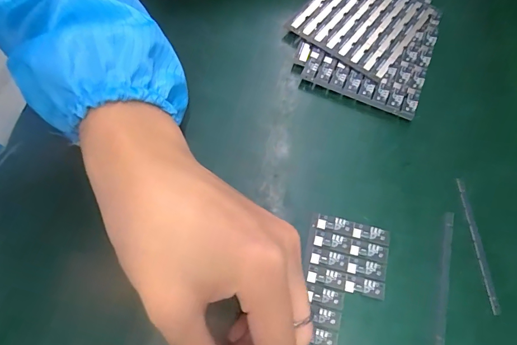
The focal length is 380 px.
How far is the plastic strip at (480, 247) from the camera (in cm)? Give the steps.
Opposite edges: (459, 178), (498, 315)
True span ≈ 10.1 cm
Apparent span = √((498 − 459)² + (315 − 178)²) = 142 px
Depth = focal length × true span ÷ apparent span = 380 × 10.1 ÷ 142 = 27.0 cm
